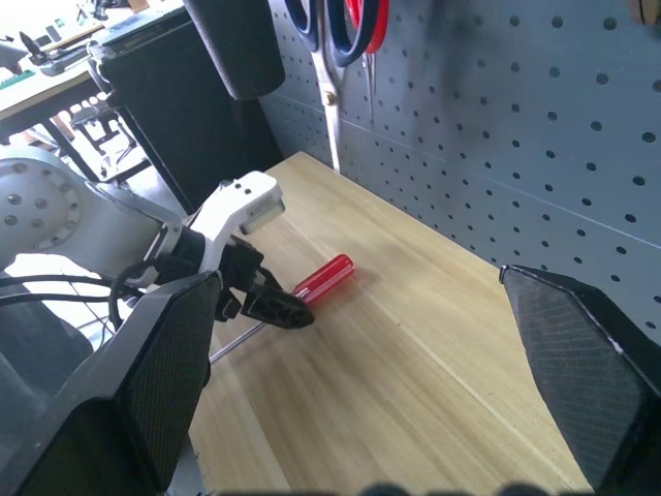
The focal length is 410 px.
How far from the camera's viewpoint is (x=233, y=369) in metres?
0.37

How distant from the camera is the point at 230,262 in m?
0.33

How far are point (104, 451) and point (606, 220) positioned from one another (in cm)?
26.7

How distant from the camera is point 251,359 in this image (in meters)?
0.37

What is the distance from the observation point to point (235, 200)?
323mm

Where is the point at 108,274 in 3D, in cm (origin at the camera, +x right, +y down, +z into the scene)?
(-15.2, 1.8, 28.7)

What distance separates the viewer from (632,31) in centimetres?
17.0

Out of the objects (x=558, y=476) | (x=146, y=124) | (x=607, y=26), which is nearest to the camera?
(x=607, y=26)

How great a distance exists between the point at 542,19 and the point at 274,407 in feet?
1.02

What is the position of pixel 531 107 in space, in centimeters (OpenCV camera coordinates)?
(12.0, -8.1, 23.4)

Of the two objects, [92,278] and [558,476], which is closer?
[558,476]

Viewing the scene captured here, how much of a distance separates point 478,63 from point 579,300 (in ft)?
0.71

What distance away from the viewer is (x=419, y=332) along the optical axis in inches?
13.08

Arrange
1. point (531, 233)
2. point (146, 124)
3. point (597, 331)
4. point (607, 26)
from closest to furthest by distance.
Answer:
point (597, 331) < point (607, 26) < point (531, 233) < point (146, 124)

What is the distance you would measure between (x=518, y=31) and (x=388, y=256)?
0.767 feet

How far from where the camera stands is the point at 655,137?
187 mm

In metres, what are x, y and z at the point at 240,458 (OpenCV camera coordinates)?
(-0.063, 0.158, 0.305)

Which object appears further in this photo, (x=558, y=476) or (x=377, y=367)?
(x=377, y=367)

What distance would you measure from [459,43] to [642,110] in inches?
4.42

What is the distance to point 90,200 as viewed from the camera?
270 mm

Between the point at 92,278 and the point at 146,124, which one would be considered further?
the point at 146,124

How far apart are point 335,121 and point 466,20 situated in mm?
243

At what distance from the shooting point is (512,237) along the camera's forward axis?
31.4 centimetres
